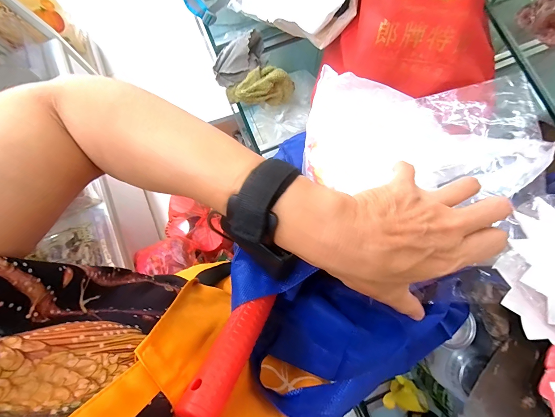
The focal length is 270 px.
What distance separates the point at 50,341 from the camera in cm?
13.5

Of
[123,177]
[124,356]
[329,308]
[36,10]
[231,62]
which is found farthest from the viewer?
[36,10]

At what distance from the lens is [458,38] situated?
32.6 cm

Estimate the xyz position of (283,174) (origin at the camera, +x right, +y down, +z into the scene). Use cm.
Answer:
(0.4, -2.2, 17.4)

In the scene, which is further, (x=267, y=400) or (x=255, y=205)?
(x=267, y=400)

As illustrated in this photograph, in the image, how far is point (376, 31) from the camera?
0.344 m

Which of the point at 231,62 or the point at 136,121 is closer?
the point at 136,121

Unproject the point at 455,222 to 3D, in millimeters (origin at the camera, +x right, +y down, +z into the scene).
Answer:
(124, 9, 186)

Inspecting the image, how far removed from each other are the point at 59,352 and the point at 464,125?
34.4cm

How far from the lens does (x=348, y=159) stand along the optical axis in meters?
0.289

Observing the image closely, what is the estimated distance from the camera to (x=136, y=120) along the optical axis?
0.176 meters

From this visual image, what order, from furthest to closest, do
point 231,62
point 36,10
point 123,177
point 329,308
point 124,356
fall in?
point 36,10 → point 231,62 → point 329,308 → point 123,177 → point 124,356

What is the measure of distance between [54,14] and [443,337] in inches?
68.57

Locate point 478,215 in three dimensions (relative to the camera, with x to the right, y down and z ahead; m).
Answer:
(0.140, 0.005, 0.185)

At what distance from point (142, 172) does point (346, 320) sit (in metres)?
0.209

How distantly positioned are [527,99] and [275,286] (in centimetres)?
26.9

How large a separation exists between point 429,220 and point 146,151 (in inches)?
7.81

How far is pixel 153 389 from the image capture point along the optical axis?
0.153 m

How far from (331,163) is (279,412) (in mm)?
227

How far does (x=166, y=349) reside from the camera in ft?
0.573

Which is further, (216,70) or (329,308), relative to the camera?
(216,70)

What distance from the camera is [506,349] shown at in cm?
28.6

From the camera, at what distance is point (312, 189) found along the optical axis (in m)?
0.176
